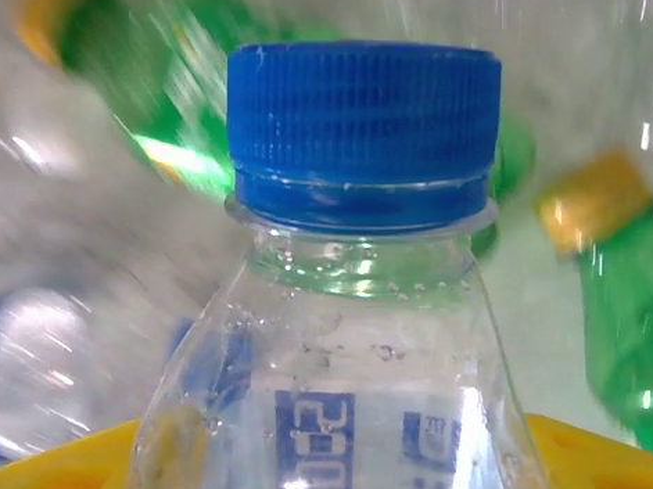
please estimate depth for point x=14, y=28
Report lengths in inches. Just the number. 8.5
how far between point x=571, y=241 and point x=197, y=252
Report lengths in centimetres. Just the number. 13.1
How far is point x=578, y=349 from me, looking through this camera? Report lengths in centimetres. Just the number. 18.2
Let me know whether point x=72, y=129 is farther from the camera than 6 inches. Yes
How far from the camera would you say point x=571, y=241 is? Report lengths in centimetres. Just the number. 14.6
